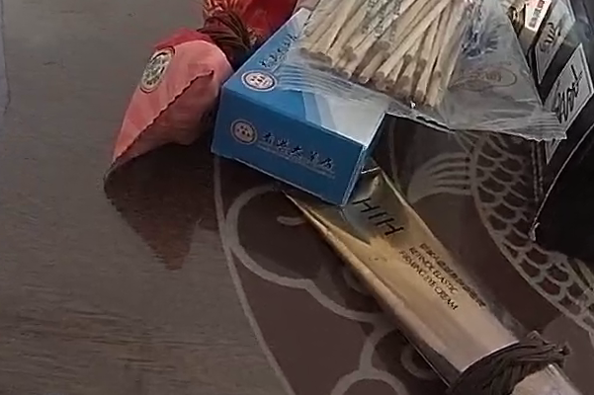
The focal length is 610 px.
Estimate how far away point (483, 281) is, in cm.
17.0
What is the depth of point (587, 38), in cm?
17.3
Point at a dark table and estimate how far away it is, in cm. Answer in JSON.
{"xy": [156, 382], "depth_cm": 12.6}
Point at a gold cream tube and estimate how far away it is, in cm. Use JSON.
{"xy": [433, 303], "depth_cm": 14.2}
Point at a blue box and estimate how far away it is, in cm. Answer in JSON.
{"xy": [295, 125], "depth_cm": 15.0}
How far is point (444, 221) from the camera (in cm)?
18.2
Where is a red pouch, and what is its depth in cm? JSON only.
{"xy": [196, 66], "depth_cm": 14.7}
